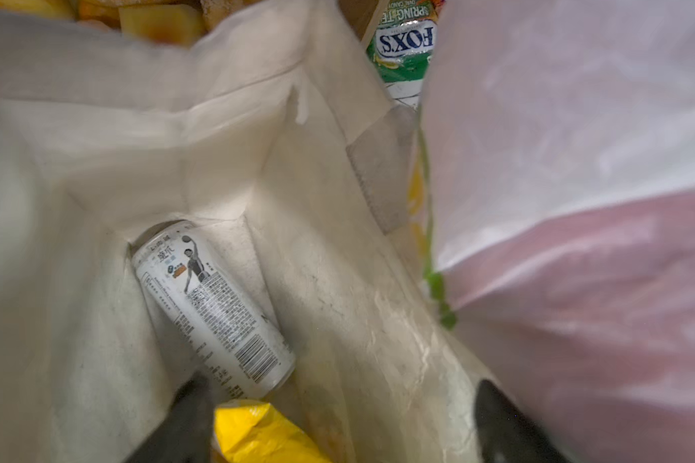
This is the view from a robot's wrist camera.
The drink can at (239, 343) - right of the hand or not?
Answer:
no
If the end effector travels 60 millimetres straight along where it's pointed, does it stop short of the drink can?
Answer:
yes
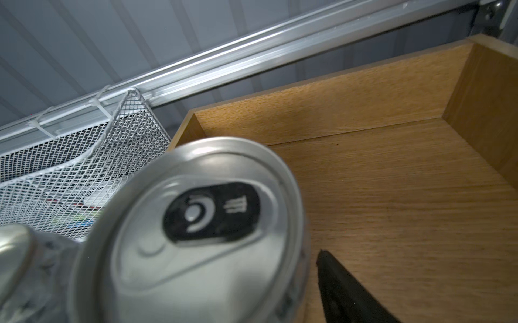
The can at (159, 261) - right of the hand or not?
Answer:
no
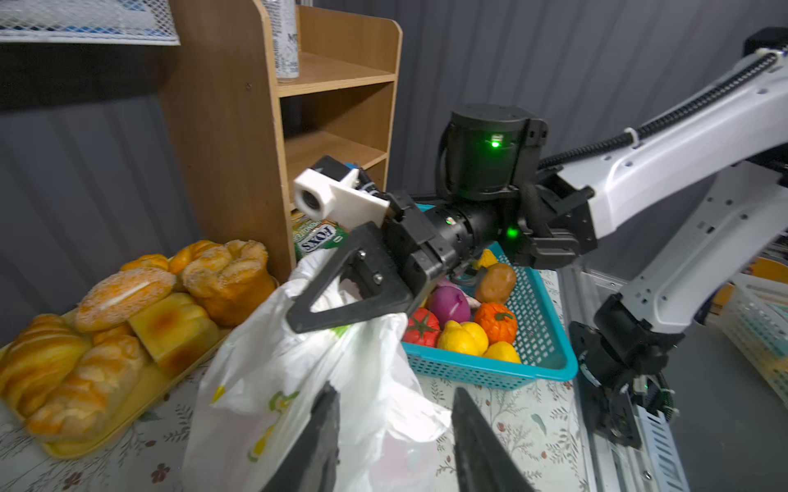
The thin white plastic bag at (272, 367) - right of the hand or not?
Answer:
no
